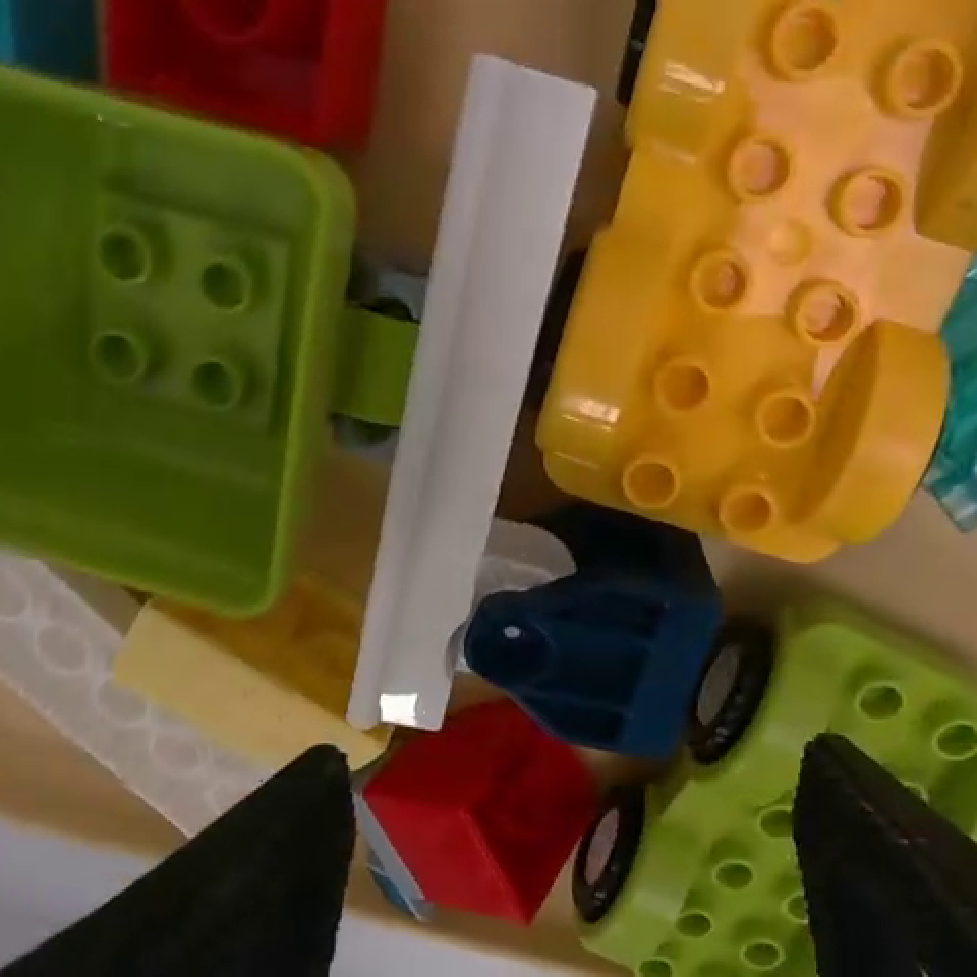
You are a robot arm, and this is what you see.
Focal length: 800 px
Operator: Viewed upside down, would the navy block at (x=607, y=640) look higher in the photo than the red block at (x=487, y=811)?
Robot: No.
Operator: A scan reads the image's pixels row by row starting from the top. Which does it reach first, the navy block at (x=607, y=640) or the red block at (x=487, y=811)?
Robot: The navy block.
